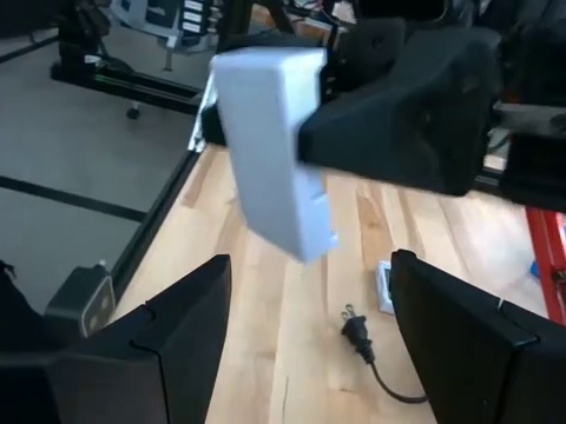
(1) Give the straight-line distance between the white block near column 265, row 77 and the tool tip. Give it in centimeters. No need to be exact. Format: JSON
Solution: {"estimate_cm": 6}
